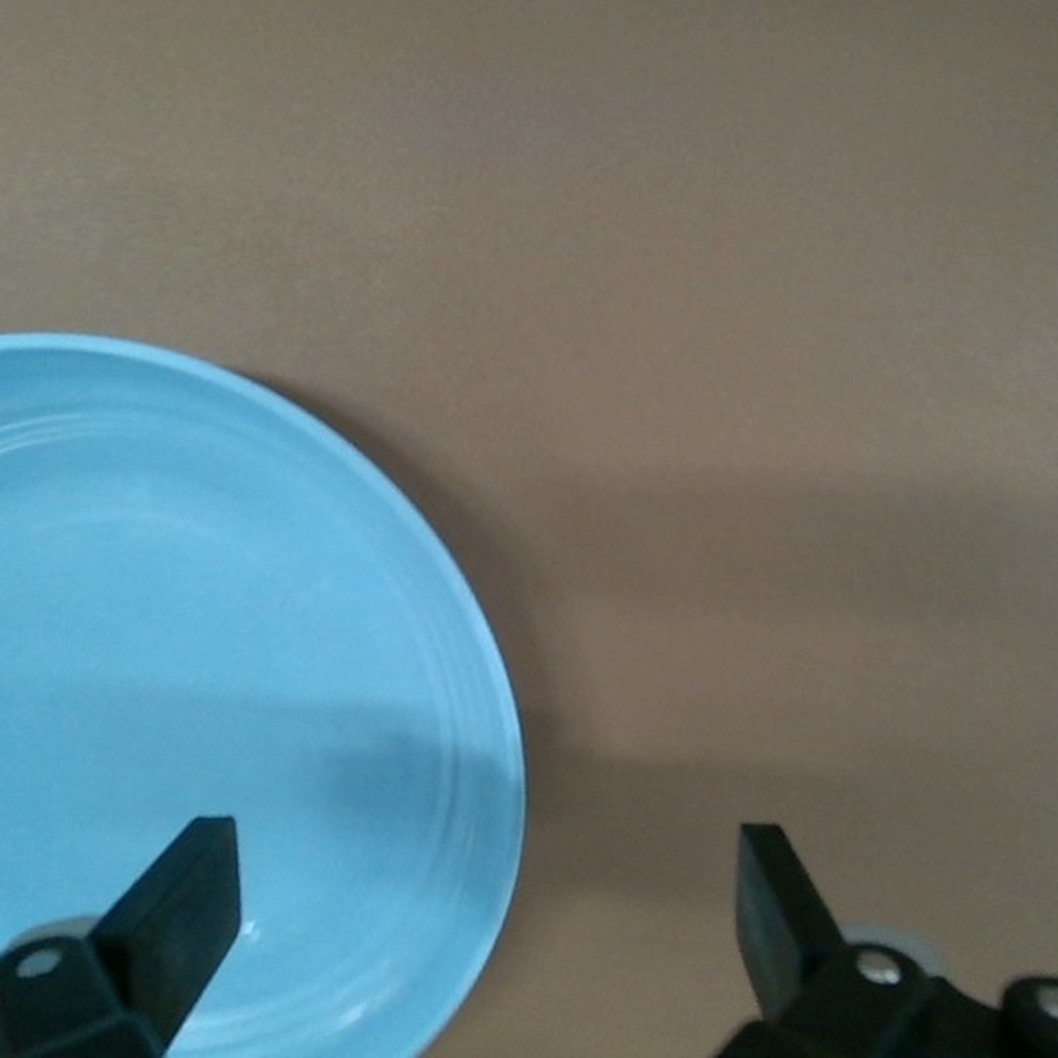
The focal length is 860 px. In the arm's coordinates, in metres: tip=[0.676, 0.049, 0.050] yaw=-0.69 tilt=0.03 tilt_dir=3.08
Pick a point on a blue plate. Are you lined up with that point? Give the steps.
Blue plate: at (142, 605)
Spot straight below the gripper: (507, 772)
Offset right in the picture ≈ -0.086 m
Offset up in the picture ≈ 0.039 m
Picture right, in the arm's axes = (cos(yaw), sin(yaw)) = (cos(-0.69), sin(-0.69)) = (0.771, -0.637)
Picture up, in the arm's axes = (-sin(yaw), cos(yaw)) = (0.637, 0.771)
Move = offset right × picture right + offset up × picture up = -0.086 × (0.771, -0.637) + 0.039 × (0.637, 0.771) = (-0.041, 0.085) m
Target = tip + move = (0.676, 0.049) + (-0.041, 0.085) = (0.635, 0.134) m
Length of the move = √((-0.041)² + 0.085²) = 0.094 m
Lined up (within 0.02 m)? 0.094 ≥ 0.02, so no
